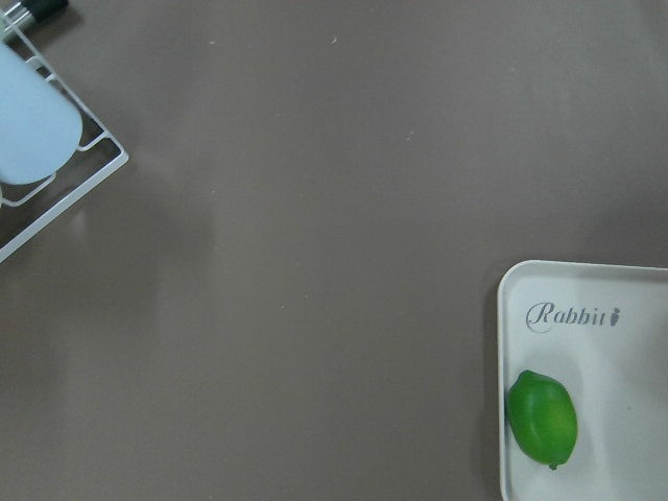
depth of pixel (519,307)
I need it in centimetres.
Roughly 42.9 centimeters.
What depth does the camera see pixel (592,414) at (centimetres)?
Roughly 41.3 centimeters.
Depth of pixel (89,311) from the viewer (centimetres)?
Roughly 40.5 centimeters.
